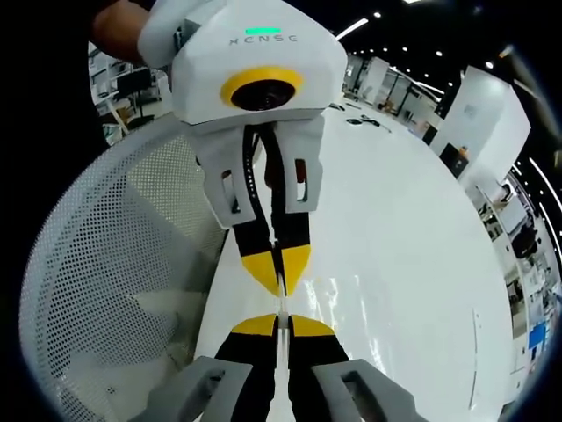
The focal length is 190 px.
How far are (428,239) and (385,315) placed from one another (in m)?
0.25

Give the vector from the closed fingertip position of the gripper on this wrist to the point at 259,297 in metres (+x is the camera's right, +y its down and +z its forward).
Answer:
(-0.037, 0.028, 0.075)

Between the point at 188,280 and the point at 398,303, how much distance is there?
0.30m

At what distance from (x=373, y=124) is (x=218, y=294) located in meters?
1.07

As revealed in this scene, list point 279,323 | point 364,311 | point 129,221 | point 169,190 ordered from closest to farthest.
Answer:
point 279,323 → point 129,221 → point 169,190 → point 364,311

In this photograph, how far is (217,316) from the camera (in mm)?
179

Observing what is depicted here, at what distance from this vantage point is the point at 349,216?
0.32 metres

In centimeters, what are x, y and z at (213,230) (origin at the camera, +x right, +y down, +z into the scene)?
(-9.7, 0.7, 25.1)

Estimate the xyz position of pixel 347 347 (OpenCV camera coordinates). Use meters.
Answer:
(0.080, 0.149, 0.181)

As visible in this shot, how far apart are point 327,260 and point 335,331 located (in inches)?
3.88

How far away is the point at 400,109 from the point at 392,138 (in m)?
5.70

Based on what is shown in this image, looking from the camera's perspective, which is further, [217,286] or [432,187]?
[432,187]

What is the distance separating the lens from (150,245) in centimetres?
16.0

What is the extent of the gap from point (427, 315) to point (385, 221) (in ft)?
0.66

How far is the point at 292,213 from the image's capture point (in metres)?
0.12

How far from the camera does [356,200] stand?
0.35 meters

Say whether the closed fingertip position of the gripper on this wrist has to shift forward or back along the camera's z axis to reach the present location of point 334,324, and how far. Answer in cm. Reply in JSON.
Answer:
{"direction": "forward", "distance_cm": 7.0}

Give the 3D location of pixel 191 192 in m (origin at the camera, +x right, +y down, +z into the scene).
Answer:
(-0.118, -0.044, 0.219)

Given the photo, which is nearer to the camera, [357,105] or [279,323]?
[279,323]

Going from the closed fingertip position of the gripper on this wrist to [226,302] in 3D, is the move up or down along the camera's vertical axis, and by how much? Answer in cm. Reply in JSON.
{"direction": "down", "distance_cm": 3.2}

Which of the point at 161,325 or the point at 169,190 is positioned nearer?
the point at 161,325

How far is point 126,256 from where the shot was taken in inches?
5.15

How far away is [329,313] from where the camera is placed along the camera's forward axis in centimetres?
20.6

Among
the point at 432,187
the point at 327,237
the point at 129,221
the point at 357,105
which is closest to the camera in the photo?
the point at 129,221

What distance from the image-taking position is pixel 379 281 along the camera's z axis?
0.25 m

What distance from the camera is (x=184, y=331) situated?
163 mm

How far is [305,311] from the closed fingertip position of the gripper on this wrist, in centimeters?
8.9
